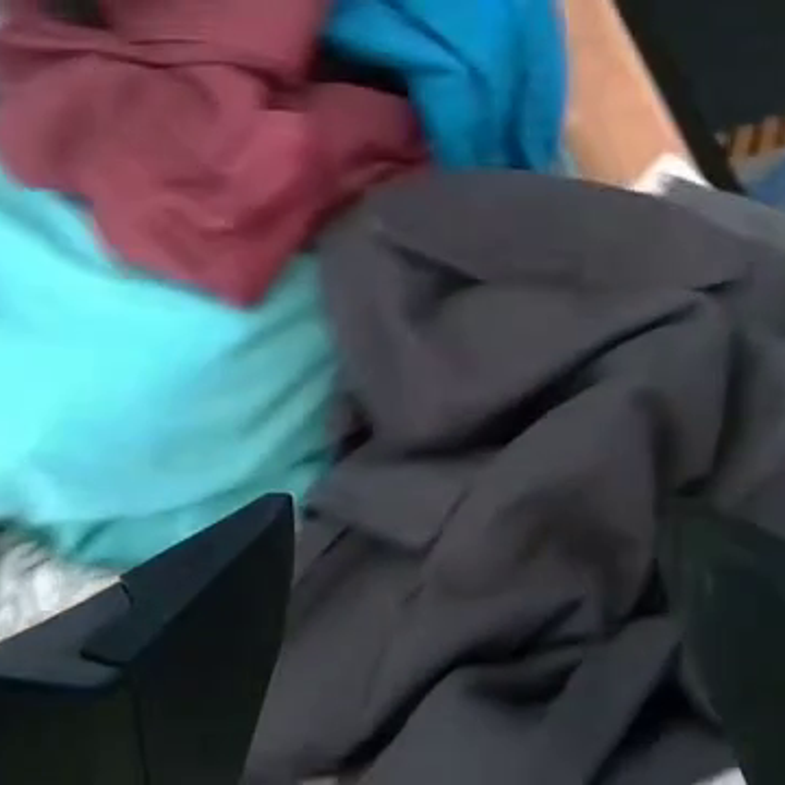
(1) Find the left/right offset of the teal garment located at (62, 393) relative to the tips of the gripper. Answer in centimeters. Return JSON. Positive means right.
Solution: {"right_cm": -12.4}
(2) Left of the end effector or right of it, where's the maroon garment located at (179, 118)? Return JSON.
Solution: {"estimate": "left"}
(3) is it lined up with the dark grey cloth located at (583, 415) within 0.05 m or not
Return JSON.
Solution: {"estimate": true}
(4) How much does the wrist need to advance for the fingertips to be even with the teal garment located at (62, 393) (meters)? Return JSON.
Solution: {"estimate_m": 0.117}
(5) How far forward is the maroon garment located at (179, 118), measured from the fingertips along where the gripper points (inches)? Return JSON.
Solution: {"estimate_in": 5.4}
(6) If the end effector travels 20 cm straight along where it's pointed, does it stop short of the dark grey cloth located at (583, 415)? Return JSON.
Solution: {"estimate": false}
